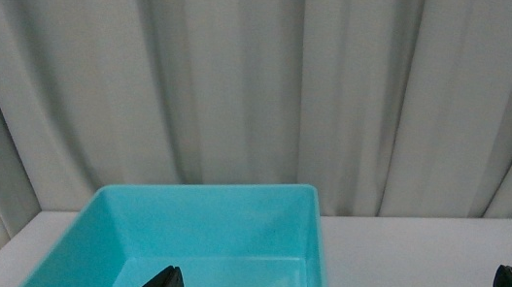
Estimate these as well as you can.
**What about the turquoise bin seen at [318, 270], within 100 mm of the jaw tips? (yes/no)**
no

